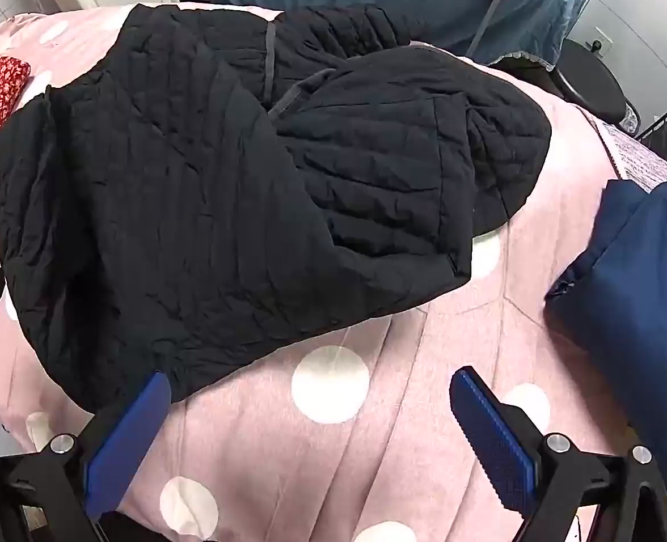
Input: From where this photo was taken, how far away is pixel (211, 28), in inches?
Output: Maybe 11 in.
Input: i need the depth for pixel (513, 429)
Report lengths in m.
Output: That's 0.08 m.
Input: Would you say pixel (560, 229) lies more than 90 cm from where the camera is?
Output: Nope
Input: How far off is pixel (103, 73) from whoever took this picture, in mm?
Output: 243 mm or so.
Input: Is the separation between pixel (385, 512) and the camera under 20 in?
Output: Yep
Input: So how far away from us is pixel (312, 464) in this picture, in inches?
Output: Roughly 12 in.
